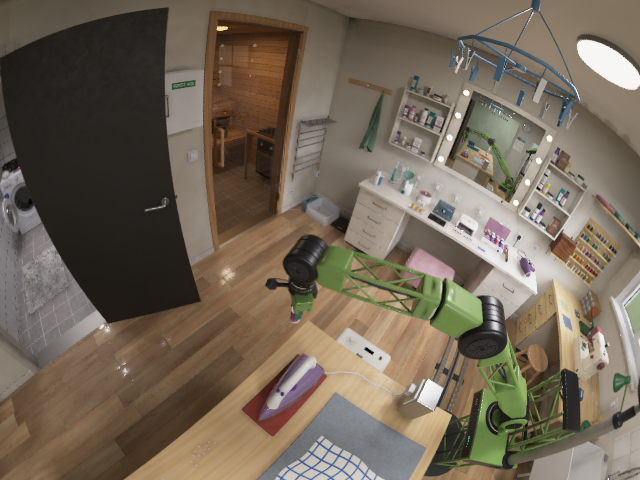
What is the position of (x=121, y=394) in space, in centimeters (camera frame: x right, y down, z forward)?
(-140.7, 109.5, 114.2)

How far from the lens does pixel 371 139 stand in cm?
246.1

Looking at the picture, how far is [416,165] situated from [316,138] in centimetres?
117.6

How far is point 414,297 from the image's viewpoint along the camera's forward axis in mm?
480

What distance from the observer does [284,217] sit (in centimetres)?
295.8

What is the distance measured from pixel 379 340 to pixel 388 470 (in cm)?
141.4

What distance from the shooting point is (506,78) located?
4.600 ft

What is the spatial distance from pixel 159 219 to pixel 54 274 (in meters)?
1.964

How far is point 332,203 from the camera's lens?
122.30 inches

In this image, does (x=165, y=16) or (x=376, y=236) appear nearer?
(x=165, y=16)

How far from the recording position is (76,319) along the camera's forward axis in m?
1.388

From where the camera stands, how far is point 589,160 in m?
1.188

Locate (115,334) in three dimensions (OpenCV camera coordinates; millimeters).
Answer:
(-1650, 763, 1453)

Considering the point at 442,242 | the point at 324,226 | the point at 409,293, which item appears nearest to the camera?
the point at 409,293

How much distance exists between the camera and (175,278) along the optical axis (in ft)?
5.247

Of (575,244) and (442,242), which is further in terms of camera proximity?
(442,242)

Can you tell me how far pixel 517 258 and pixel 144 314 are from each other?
3367 mm

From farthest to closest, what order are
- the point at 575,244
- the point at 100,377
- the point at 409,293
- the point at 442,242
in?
the point at 442,242 > the point at 575,244 > the point at 100,377 > the point at 409,293

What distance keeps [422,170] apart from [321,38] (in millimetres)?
1654

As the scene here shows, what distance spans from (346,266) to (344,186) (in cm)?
261.4

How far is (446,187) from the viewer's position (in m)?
2.256

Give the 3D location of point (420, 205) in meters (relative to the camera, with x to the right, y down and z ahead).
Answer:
(0.925, -0.318, 2.174)

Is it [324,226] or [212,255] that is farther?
[324,226]
